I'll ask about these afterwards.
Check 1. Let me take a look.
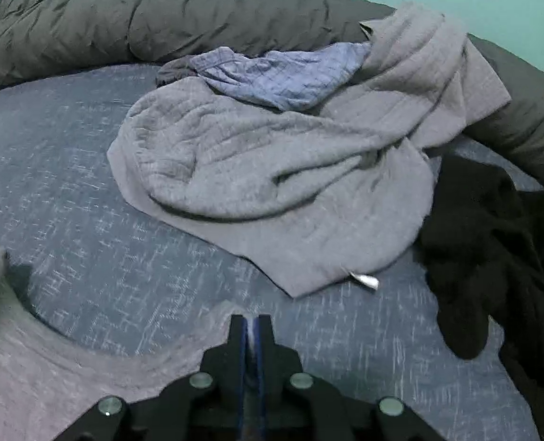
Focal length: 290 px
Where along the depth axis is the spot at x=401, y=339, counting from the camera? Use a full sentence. The photo places the spot at x=401, y=339 at a depth of 21.1 cm.
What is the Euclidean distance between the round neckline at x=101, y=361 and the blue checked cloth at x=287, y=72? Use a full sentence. As the crow flies, the round neckline at x=101, y=361 to the blue checked cloth at x=287, y=72 is 42.3 cm.
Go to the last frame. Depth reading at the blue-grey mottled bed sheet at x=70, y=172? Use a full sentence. Measured from the camera, the blue-grey mottled bed sheet at x=70, y=172 is 34.6 cm away.
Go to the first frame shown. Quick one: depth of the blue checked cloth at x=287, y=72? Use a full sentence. The z-distance from the camera to the blue checked cloth at x=287, y=72 is 39.5 cm.
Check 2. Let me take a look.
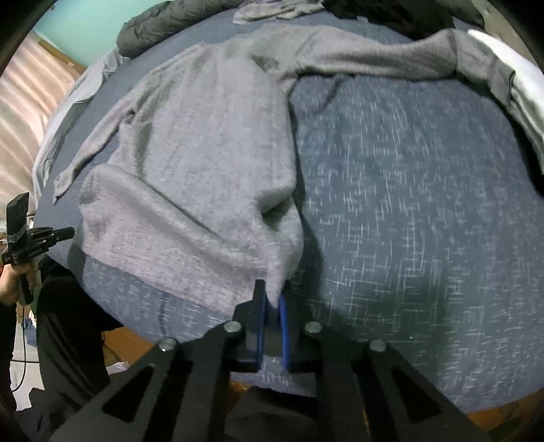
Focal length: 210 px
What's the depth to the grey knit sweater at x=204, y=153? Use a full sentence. The camera is separated from the grey knit sweater at x=204, y=153 by 23.3 cm.
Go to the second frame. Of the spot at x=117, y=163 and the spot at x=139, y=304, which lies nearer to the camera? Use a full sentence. Measured from the camera, the closer of the spot at x=117, y=163 and the spot at x=139, y=304 is the spot at x=139, y=304.
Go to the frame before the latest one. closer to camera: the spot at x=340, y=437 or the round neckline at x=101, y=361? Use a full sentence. When the spot at x=340, y=437 and the round neckline at x=101, y=361 are compared by distance to the camera, the closer is the spot at x=340, y=437.
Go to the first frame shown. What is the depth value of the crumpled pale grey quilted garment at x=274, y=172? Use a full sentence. The camera sees the crumpled pale grey quilted garment at x=274, y=172 at a depth of 31.7 cm.
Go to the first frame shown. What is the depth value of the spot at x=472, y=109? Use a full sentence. The range from the camera to the spot at x=472, y=109 is 38.3 cm.
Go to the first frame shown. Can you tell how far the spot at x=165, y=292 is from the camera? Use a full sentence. The camera's distance to the spot at x=165, y=292 comes out to 22.7 cm.
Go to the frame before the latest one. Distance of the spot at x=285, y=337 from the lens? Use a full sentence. The camera sees the spot at x=285, y=337 at a depth of 20.7 cm.
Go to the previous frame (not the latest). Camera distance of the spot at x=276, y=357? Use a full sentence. The photo places the spot at x=276, y=357 at a depth of 9.3 cm.
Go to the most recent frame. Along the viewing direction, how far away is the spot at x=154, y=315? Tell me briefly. The spot at x=154, y=315 sits 19.9 cm from the camera.
